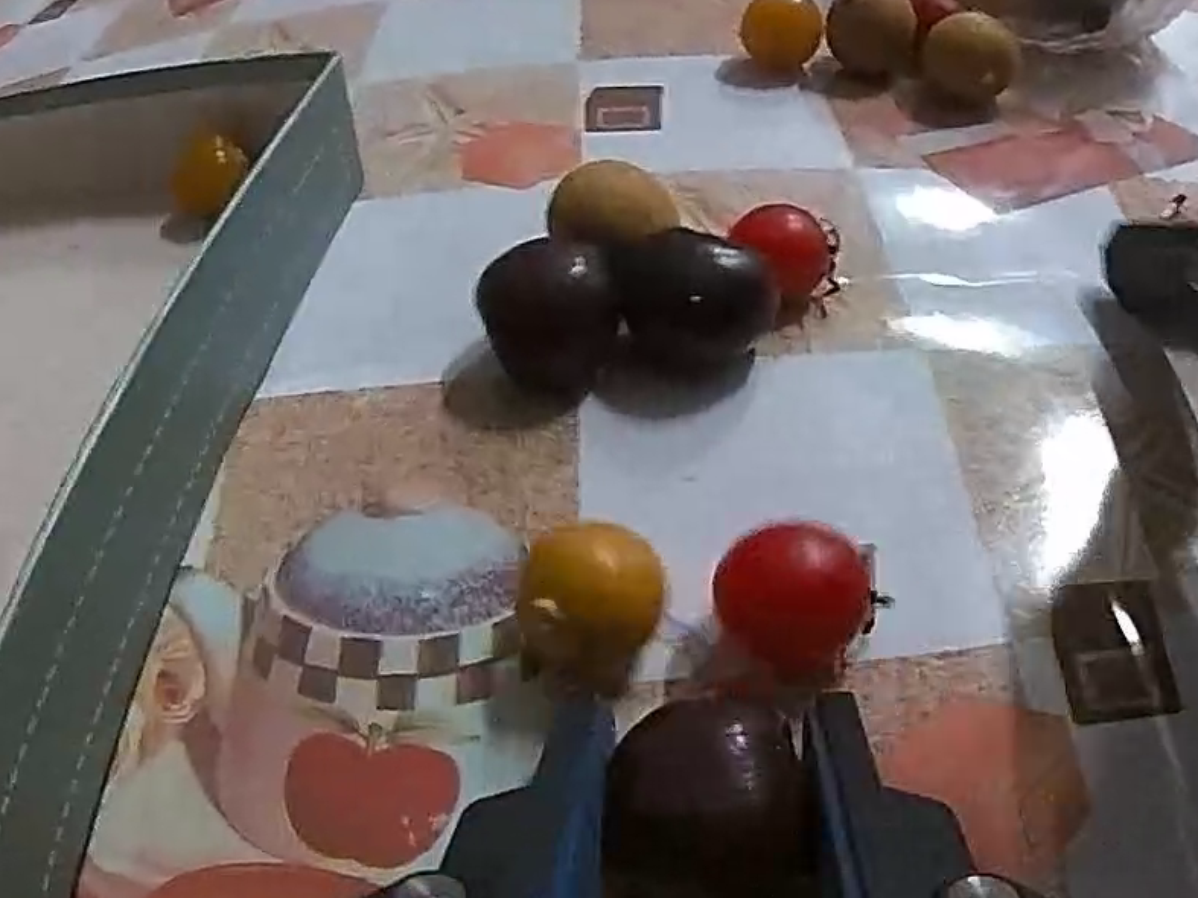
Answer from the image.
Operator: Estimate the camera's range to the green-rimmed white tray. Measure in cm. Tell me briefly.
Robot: Roughly 14.3 centimetres from the viewpoint.
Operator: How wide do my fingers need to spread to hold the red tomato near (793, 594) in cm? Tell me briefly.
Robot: Probably around 2.2 centimetres.
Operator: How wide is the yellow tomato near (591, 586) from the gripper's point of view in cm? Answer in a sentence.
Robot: It measures about 2.0 centimetres.
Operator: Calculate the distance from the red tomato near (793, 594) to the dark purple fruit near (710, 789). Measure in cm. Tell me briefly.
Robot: approx 3.0 centimetres
